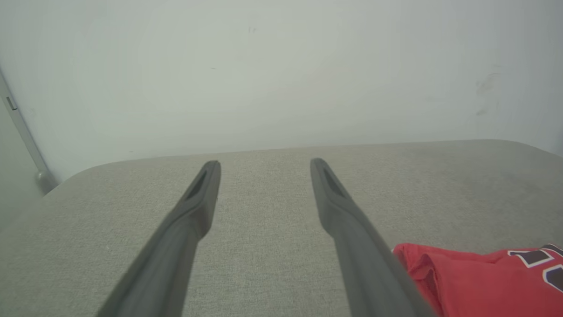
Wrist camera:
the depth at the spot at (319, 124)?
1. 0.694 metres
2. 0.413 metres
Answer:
1
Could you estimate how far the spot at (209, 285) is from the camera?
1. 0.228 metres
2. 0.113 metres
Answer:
1
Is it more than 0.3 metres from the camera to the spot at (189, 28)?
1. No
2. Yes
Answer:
2
